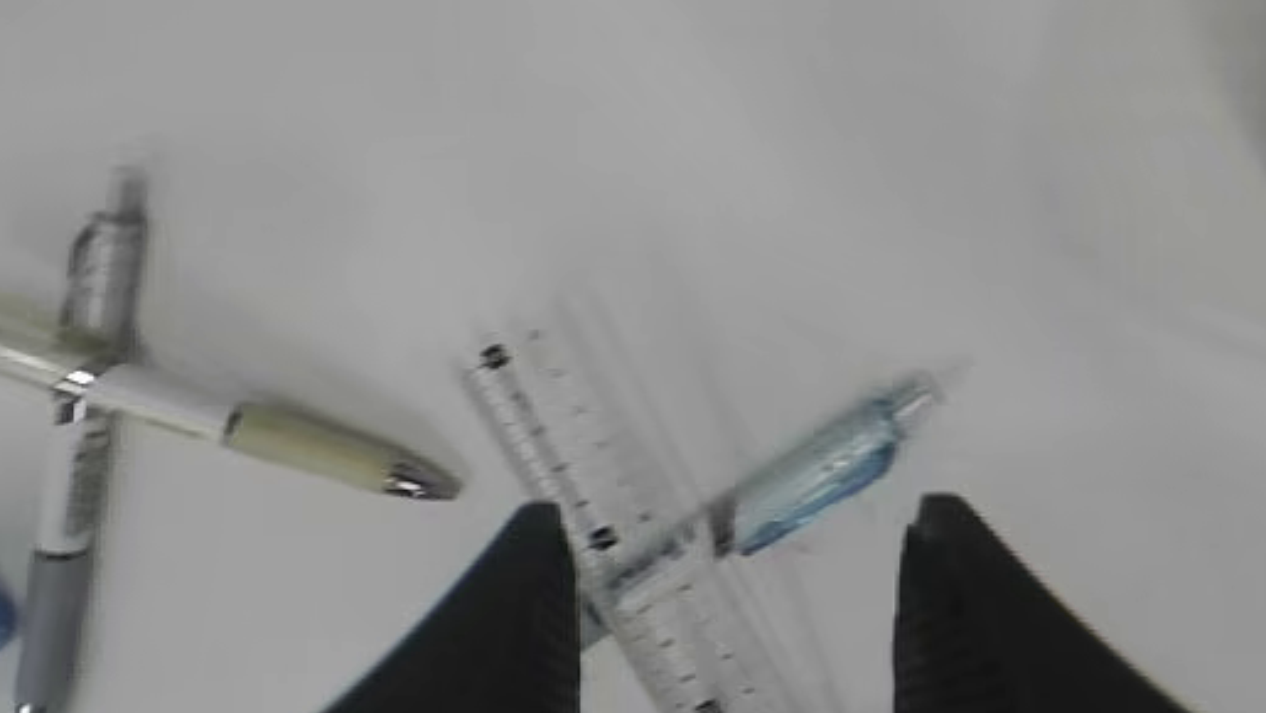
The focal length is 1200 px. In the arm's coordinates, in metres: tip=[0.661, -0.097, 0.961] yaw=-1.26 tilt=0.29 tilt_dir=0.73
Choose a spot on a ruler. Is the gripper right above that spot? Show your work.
Ruler: pixel (662, 591)
Going straight down, the gripper lands at: (799, 276)
Gap right in the picture ≈ -0.030 m
Gap up in the picture ≈ -0.073 m
Picture right, in the arm's axes = (cos(yaw), sin(yaw)) = (cos(-1.26), sin(-1.26)) = (0.306, -0.952)
Picture up, in the arm's axes = (-sin(yaw), cos(yaw)) = (0.952, 0.306)
Move = gap right * picture right + gap up * picture up = -0.030 * (0.306, -0.952) + (-0.073) * (0.952, 0.306) = (-0.079, 0.006) m
Goal = tip + move = (0.661, -0.097) + (-0.079, 0.006) = (0.582, -0.091) m
Length of the move = sqrt((-0.079)^2 + 0.006^2) = 0.079 m
Lined up (within 0.02 m)? 0.079 >= 0.02, so no
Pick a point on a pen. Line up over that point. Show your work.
Pen: pixel (109, 247)
Going straight down, the gripper lands at: (799, 276)
Gap right in the picture ≈ -0.166 m
Gap up in the picture ≈ 0.005 m
Picture right, in the arm's axes = (cos(yaw), sin(yaw)) = (cos(-1.26), sin(-1.26)) = (0.306, -0.952)
Picture up, in the arm's axes = (-sin(yaw), cos(yaw)) = (0.952, 0.306)
Move = gap right * picture right + gap up * picture up = -0.166 * (0.306, -0.952) + 0.005 * (0.952, 0.306) = (-0.046, 0.160) m
Goal = tip + move = (0.661, -0.097) + (-0.046, 0.160) = (0.615, 0.063) m
Length of the move = sqrt((-0.046)^2 + 0.160^2) = 0.166 m
Already lined up (within 0.02 m)? 0.166 >= 0.02, so no
